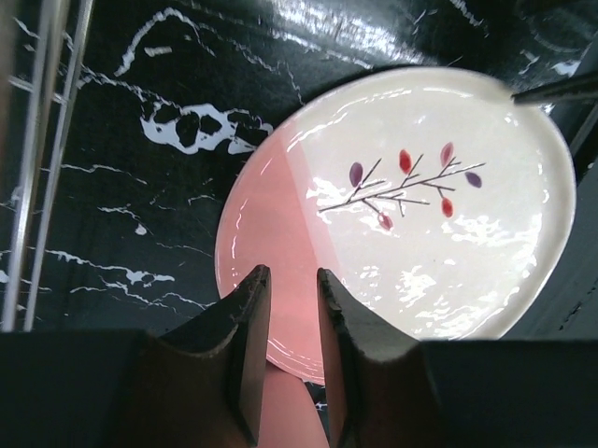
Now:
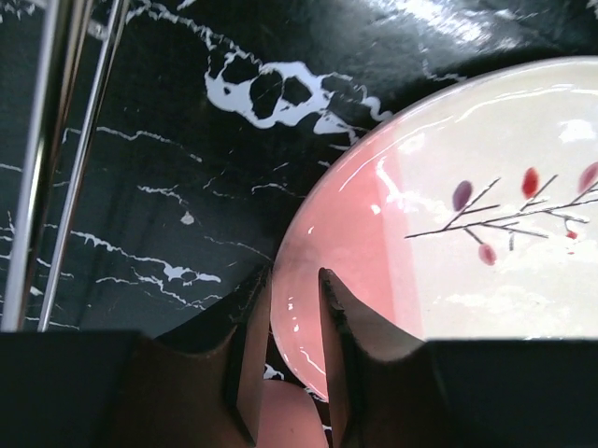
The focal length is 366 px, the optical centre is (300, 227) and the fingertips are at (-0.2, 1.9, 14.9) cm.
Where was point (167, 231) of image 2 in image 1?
[126, 241]
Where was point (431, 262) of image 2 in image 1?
[343, 231]
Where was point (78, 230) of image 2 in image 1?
[51, 248]
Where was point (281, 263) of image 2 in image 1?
[219, 257]
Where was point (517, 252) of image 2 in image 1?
[408, 218]
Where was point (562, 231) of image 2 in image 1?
[439, 199]
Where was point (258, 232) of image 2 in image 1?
[198, 235]
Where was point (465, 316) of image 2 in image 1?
[380, 277]
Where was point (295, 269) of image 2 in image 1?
[231, 261]
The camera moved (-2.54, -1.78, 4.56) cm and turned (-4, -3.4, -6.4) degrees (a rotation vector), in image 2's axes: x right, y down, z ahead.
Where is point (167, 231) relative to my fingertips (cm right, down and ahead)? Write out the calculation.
Same point in image 1: (126, 241)
Lens distortion: small
Without the rotation = (126, 241) rotated by (4, 3.4, 6.4) degrees = (153, 198)
Shift in y = 198 - 231 = -33 px
Pixels from centre = 198 - 227 = -29 px
Depth = (focal length * move down - pixels from centre * move ahead) / shift = (366 * (-1.78) - (-29) * 4.56) / (-33) = (-651.48 - (-132.24)) / (-33) = -519.24 / (-33) = 15.7 cm
Right of the camera = (x - centre x) * depth / focal length = (167 - 300) * 15.7 / 366 = -5.7 cm
Down from the camera = (y - centre y) * depth / focal length = (231 - 227) * 15.7 / 366 = 0.2 cm
From the fingertips = (right, down, depth) - fingertips = (-5.7, 0.2, 15.7) - (-0.2, 1.9, 14.9) = (-5.5, -1.7, 0.8) cm
If I closed now, would that point be between the fingertips? no
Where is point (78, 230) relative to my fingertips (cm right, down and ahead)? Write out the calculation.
Same point in image 1: (51, 248)
Lens distortion: small
Without the rotation = (51, 248) rotated by (4, 3.4, 6.4) degrees = (82, 196)
Shift in y = 196 - 230 = -34 px
Pixels from centre = 196 - 227 = -31 px
Depth = (focal length * move down - pixels from centre * move ahead) / shift = (366 * (-1.78) - (-31) * 4.56) / (-34) = (-651.48 - (-141.36)) / (-34) = -510.12 / (-34) = 15.0 cm
Right of the camera = (x - centre x) * depth / focal length = (78 - 300) * 15.0 / 366 = -9.1 cm
Down from the camera = (y - centre y) * depth / focal length = (230 - 227) * 15.0 / 366 = 0.1 cm
From the fingertips = (right, down, depth) - fingertips = (-9.1, 0.1, 15.0) - (-0.2, 1.9, 14.9) = (-8.9, -1.8, 0.1) cm
If I closed now, would that point be between the fingertips? no
